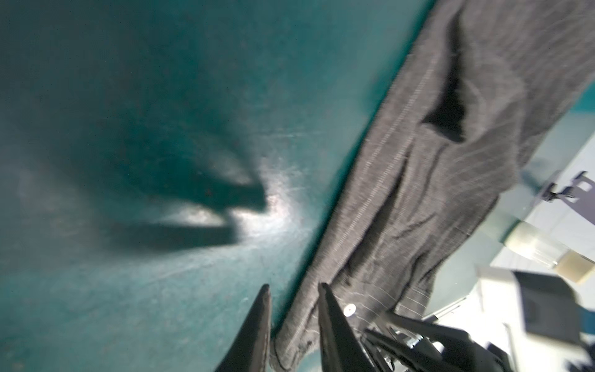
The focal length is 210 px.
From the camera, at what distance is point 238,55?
6.7cm

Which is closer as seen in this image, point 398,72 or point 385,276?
point 398,72

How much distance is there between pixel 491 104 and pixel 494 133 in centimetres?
4.7

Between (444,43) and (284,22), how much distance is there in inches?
3.34

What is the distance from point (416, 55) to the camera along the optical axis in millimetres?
98

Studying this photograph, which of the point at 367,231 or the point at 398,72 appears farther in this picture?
the point at 367,231

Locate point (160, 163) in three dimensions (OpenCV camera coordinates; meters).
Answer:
(-0.045, -0.006, 0.071)

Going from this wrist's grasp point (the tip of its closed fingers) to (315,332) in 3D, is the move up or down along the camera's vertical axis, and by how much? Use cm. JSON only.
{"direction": "down", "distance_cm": 6.0}

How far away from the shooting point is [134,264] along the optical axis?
0.268ft

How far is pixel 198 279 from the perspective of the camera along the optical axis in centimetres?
10.0

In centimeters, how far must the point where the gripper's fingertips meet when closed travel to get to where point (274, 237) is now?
3.1

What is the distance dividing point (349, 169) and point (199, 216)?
0.259 ft

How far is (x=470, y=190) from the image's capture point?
7.46 inches

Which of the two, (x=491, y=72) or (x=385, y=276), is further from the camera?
(x=385, y=276)

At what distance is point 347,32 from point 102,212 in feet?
0.348

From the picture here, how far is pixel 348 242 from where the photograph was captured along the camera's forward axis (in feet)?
0.443

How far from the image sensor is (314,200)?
4.50 inches

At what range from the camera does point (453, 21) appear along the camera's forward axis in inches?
3.89

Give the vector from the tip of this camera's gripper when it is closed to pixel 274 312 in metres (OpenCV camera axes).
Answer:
(-0.013, 0.034, 0.052)

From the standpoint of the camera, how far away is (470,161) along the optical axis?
16.7 cm

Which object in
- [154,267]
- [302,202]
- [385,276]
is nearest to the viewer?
[154,267]

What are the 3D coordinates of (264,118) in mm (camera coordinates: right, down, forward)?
(-12, -23, 81)

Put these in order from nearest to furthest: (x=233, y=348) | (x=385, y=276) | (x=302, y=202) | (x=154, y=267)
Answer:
(x=233, y=348)
(x=154, y=267)
(x=302, y=202)
(x=385, y=276)

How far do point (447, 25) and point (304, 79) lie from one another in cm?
7.8

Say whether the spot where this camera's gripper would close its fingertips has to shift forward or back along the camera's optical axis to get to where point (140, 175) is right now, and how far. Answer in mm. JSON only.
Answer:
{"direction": "back", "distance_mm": 25}

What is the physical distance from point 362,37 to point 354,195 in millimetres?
72

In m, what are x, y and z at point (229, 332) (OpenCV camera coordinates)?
(-0.041, 0.088, 0.130)
